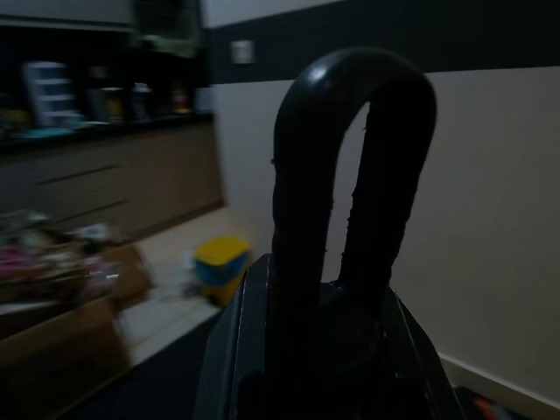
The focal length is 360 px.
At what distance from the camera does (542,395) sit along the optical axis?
94.2 cm

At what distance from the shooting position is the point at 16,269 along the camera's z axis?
116.2 cm

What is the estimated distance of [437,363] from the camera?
0.071 meters

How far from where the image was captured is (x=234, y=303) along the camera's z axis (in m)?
0.077

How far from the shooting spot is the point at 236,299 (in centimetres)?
7.8

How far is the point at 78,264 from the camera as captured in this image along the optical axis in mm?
1341

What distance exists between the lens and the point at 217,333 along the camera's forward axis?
7.4 centimetres

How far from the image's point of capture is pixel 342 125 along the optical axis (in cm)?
8.0
